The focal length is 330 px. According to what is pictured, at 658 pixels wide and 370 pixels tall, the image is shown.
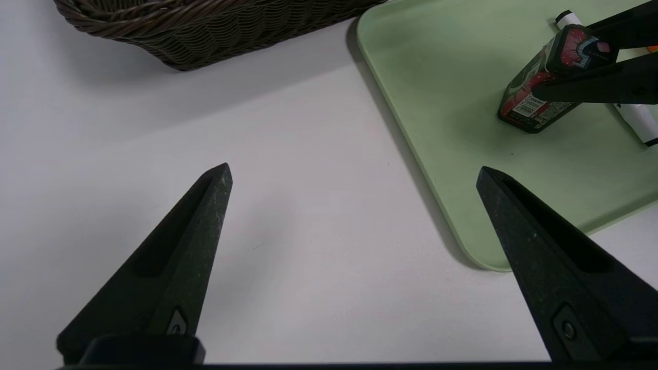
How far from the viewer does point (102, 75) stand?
29.9 cm

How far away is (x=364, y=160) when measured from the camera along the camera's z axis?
0.290 m

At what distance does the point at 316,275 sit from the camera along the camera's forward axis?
10.26 inches

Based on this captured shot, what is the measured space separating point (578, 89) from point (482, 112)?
0.089 meters

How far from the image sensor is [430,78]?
0.315 m

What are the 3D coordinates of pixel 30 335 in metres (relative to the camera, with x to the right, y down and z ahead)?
(-0.216, 0.107, 0.238)

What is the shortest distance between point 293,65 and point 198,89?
9.0 cm

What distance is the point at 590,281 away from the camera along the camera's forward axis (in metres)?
0.071

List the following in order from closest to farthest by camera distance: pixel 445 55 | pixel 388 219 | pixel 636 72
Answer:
1. pixel 636 72
2. pixel 388 219
3. pixel 445 55

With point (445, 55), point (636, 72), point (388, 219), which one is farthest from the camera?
point (445, 55)

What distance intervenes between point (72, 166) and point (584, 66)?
15.86 inches

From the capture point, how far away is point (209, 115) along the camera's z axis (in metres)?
0.294

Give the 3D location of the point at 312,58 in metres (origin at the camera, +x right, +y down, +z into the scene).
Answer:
(-0.015, -0.123, 0.316)

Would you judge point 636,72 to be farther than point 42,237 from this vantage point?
No

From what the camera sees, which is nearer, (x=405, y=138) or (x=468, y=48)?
(x=405, y=138)

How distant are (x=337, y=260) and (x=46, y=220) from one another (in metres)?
0.234

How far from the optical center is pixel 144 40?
0.723 feet

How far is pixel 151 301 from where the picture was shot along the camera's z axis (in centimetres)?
6.8

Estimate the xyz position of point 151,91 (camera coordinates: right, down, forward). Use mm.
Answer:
(-159, -86, 297)

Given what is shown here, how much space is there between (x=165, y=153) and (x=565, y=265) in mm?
286

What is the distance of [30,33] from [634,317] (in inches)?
17.65

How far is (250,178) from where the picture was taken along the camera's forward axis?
280 millimetres

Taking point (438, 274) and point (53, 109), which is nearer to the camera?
point (438, 274)
